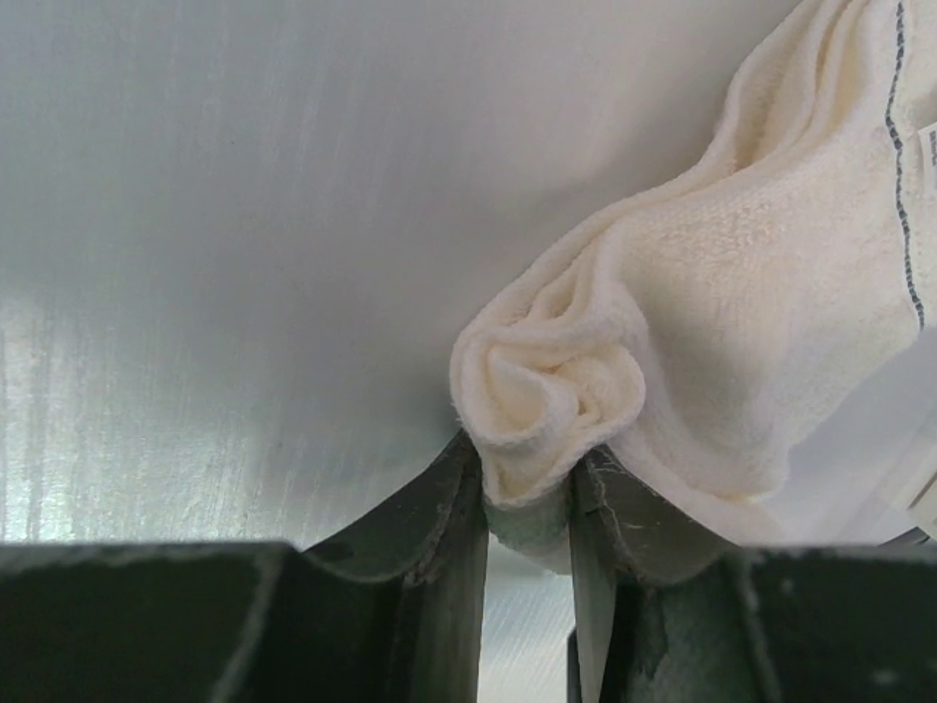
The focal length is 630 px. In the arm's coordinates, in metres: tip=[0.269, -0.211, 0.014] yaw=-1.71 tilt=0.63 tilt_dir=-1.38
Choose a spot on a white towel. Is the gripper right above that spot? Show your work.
White towel: pixel (697, 322)
Going straight down, the gripper lands at: (509, 410)
Error right in the image ≈ 0.043 m
Error up in the image ≈ 0.019 m
Image right, in the arm's axes = (cos(yaw), sin(yaw)) = (cos(-1.71), sin(-1.71)) = (-0.139, -0.990)
Image up, in the arm's axes = (-sin(yaw), cos(yaw)) = (0.990, -0.139)
Move = error right × image right + error up × image up = 0.043 × (-0.139, -0.990) + 0.019 × (0.990, -0.139) = (0.013, -0.045) m
New position = tip + move = (0.269, -0.211) + (0.013, -0.045) = (0.282, -0.256) m
Length of the move = √(0.013² + (-0.045)²) = 0.047 m
Lined up (within 0.02 m)? 0.047 ≥ 0.02, so no
